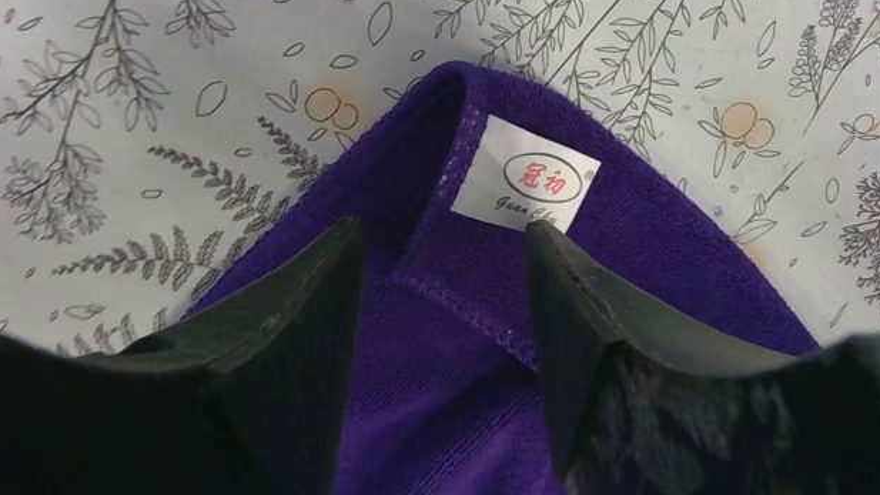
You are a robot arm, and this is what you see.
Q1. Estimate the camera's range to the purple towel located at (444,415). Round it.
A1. ~7 inches

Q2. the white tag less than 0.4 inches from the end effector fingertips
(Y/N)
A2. N

